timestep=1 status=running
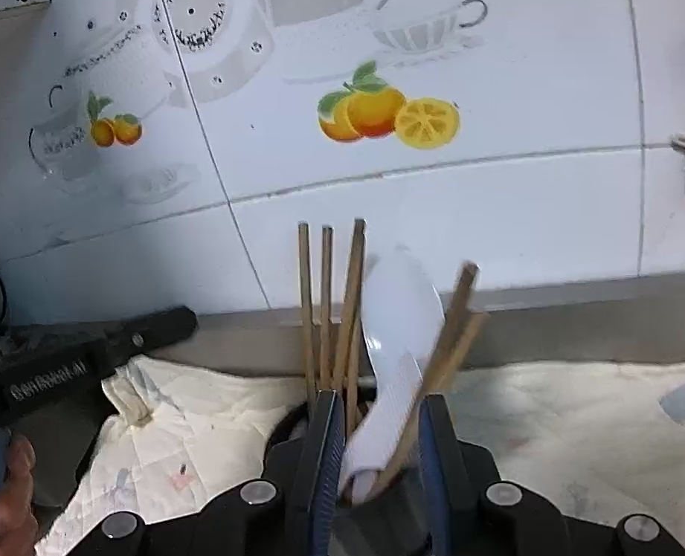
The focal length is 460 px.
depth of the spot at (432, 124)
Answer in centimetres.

~30.1 centimetres

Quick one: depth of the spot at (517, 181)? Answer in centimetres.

~30.6 centimetres

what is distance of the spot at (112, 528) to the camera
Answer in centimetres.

~6.7 centimetres

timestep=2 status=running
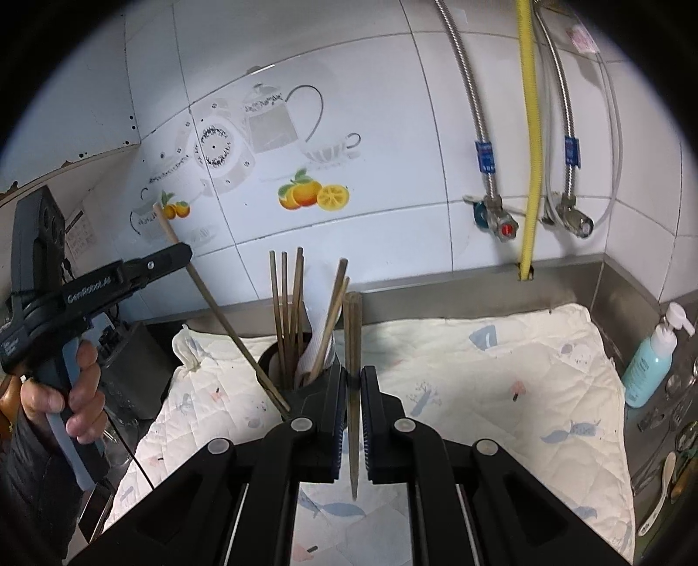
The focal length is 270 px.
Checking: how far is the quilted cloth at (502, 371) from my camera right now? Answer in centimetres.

~33.7 centimetres

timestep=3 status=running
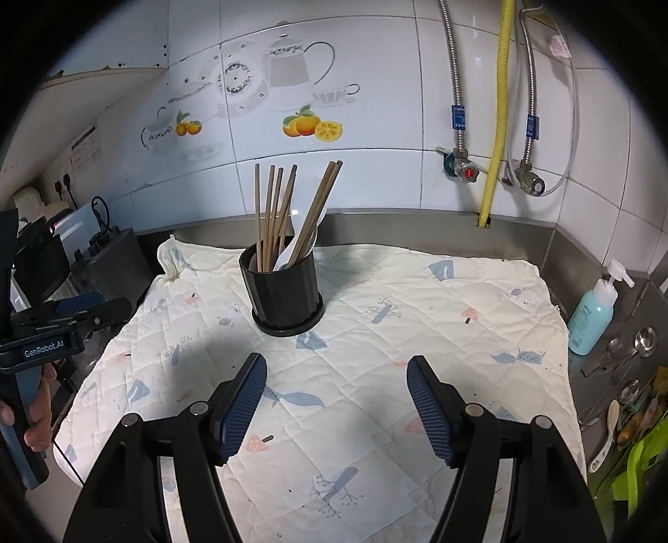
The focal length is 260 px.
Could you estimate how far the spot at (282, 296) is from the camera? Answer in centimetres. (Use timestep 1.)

~41.9 centimetres

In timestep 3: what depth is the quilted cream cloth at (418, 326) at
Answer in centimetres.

~35.6 centimetres

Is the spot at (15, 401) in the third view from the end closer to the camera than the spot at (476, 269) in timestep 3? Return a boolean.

true

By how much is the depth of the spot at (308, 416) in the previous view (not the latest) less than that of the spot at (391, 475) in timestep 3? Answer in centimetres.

11.2 centimetres

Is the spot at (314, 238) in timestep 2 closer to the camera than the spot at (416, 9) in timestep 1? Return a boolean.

false

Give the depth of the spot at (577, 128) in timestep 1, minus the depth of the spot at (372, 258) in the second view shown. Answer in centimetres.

-12.4 centimetres

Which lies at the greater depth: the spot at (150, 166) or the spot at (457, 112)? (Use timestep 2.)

the spot at (150, 166)

